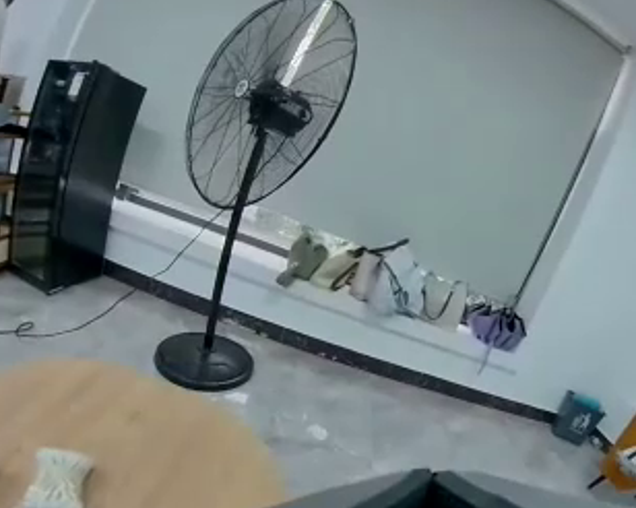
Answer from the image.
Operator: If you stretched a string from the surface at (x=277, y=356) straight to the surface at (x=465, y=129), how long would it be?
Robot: 160 centimetres
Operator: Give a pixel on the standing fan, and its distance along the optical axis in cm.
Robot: (x=263, y=118), 112 centimetres
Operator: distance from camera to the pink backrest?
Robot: not visible
